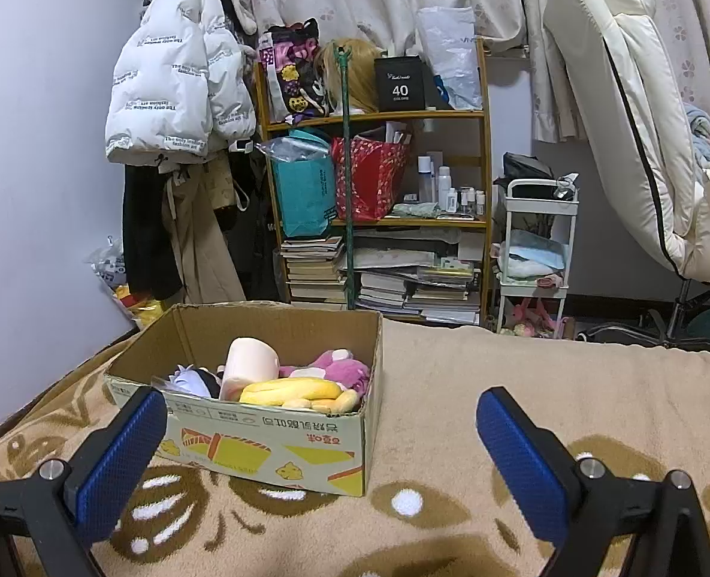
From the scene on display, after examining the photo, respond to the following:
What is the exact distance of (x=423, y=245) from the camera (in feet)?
3.935

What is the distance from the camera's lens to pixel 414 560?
23.3 centimetres

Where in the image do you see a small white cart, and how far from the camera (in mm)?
(534, 257), 940 mm

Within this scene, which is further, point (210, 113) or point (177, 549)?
point (210, 113)

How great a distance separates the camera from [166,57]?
29.33 inches

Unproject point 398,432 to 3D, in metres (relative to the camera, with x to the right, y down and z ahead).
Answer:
(0.047, 0.151, 0.368)

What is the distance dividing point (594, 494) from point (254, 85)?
123.1cm

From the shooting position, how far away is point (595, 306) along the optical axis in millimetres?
1270

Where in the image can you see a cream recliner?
(641, 137)

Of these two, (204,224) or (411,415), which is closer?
(411,415)

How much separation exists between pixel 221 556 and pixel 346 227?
3.066ft

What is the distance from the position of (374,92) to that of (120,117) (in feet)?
2.410

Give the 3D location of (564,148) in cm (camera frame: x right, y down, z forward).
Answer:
(74.8, -48.1, 108.3)

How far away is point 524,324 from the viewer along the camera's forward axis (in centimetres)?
112.0

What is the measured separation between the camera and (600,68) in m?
0.681

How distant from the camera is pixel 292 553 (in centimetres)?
24.4

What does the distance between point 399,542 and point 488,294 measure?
985 millimetres

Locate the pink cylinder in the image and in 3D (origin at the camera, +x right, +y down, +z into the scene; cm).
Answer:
[252, 368], at (-9.2, 7.3, 32.1)

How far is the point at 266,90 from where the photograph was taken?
1.026m

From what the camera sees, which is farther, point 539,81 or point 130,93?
point 539,81
